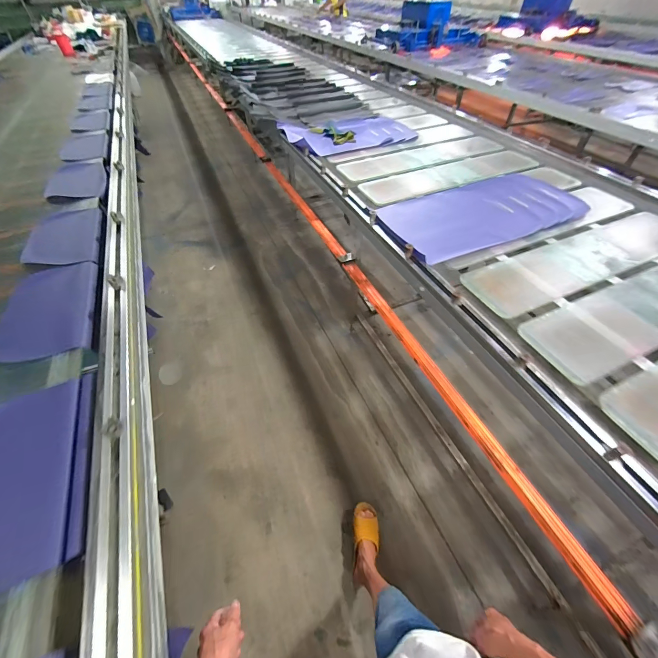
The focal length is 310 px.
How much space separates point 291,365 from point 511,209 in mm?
1133

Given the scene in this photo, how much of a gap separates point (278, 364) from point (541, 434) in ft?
3.851

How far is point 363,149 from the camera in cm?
151.7

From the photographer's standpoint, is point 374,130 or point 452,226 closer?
point 452,226

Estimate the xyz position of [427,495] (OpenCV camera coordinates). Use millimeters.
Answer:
(373, 632, 1159)

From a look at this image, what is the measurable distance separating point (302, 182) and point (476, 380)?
2086 millimetres

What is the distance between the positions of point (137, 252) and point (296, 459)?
969 mm

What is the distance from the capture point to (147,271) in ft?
4.393

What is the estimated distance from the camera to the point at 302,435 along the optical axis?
4.369 ft

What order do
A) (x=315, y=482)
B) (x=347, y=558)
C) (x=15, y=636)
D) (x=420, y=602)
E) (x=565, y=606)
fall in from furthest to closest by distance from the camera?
(x=315, y=482), (x=347, y=558), (x=420, y=602), (x=565, y=606), (x=15, y=636)

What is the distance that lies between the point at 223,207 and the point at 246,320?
1181mm

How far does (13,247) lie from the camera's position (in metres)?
0.966

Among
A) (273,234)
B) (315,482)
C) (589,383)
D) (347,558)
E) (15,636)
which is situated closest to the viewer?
(15,636)

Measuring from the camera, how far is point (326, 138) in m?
1.536

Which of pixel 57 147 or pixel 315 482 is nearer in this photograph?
pixel 315 482

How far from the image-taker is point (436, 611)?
36.72 inches

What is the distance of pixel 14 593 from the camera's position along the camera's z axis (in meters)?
0.467

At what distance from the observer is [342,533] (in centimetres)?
109.2

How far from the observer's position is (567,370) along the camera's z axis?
0.681 m

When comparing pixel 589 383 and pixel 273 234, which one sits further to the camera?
pixel 273 234

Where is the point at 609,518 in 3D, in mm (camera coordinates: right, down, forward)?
(957, 646, 1044)

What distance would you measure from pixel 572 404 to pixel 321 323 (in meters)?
1.287

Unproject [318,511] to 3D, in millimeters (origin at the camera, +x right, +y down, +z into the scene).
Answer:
(-40, 681, 1138)
